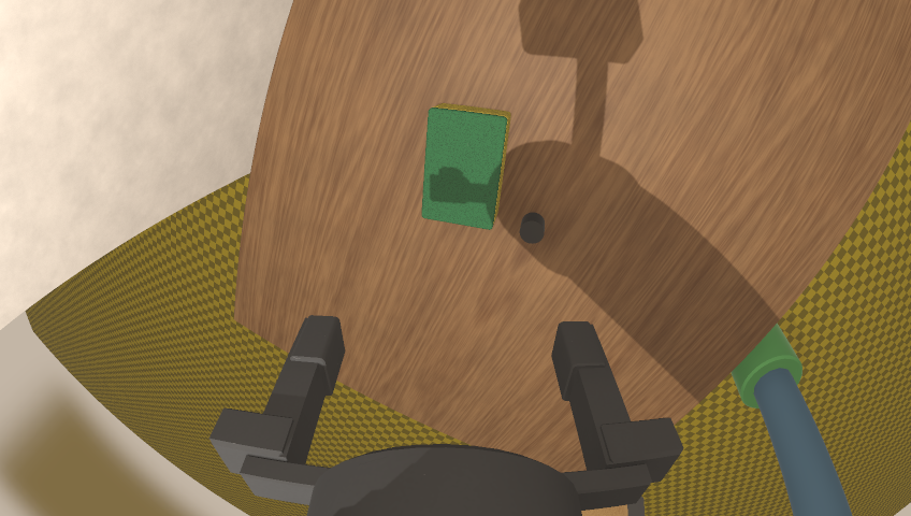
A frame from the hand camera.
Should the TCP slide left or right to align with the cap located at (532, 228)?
right

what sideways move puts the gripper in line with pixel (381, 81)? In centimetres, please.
6.6 centimetres left

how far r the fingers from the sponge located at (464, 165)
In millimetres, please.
232 millimetres

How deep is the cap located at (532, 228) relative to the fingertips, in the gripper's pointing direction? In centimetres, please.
23.2 centimetres

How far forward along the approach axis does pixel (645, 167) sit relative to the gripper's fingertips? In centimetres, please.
23.3 centimetres

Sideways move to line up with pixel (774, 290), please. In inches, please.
13.6 inches right

